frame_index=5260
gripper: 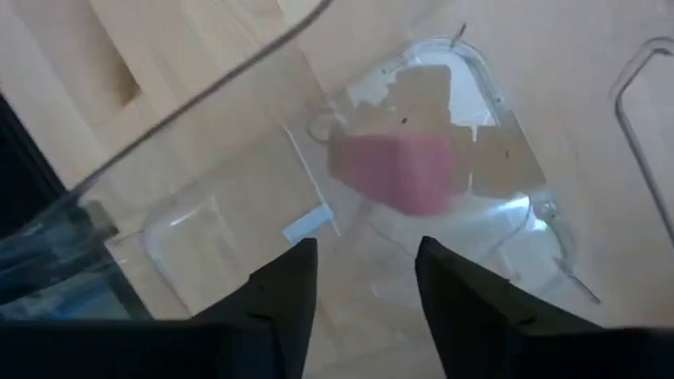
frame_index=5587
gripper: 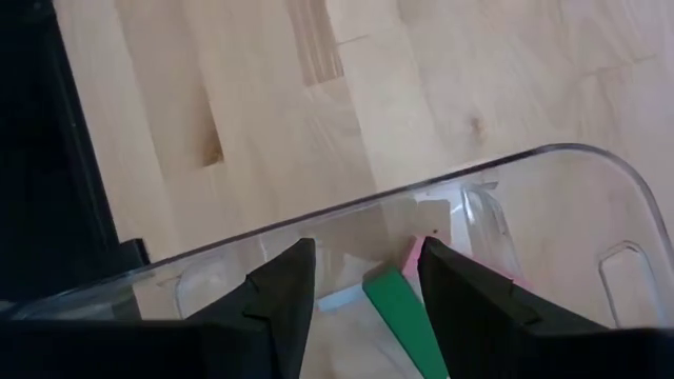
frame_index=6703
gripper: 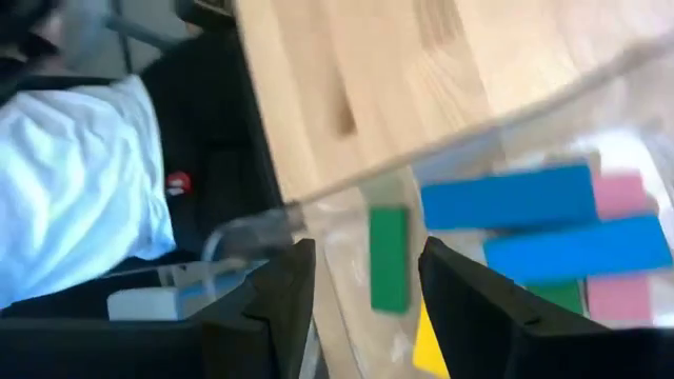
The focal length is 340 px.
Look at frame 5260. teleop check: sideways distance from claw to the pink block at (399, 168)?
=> right: 2.1 centimetres
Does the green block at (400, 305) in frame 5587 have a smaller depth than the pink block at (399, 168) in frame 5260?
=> no
